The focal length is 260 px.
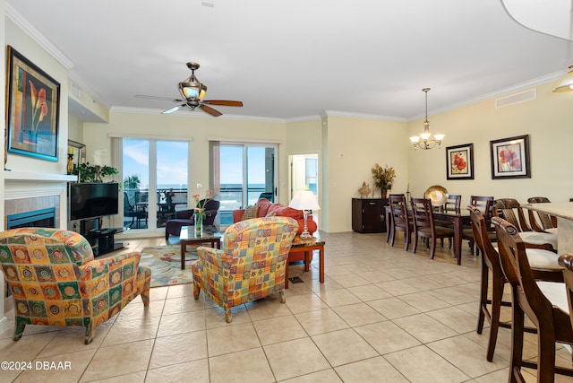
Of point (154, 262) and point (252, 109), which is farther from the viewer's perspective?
point (252, 109)

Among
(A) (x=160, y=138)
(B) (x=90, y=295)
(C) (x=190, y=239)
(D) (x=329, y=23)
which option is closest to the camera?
(B) (x=90, y=295)

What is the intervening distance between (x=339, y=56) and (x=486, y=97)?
11.1ft

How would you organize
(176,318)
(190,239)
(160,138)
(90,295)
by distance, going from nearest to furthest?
(90,295), (176,318), (190,239), (160,138)

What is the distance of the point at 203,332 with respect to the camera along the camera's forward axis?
2.13 meters

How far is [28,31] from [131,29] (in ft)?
3.52

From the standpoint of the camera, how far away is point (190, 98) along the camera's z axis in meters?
3.46

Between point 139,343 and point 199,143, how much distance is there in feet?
16.0

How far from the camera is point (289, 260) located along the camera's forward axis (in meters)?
3.41

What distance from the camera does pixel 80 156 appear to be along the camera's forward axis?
5.19m

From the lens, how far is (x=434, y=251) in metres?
4.19

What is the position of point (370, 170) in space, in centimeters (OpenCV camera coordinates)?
(210, -52, 660)

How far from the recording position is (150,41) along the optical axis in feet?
10.4

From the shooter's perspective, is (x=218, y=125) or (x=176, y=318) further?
(x=218, y=125)

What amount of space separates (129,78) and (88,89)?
3.08 feet

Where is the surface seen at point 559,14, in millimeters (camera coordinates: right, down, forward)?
(2709, -1753, 2613)

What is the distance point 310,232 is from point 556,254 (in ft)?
7.76

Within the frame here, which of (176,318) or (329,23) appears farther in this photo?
(329,23)

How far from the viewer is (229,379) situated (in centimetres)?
161

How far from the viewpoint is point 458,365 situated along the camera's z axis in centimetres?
173

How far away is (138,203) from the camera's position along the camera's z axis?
593cm

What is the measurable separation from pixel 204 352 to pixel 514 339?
6.25 feet

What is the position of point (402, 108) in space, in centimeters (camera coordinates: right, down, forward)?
(261, -188, 592)
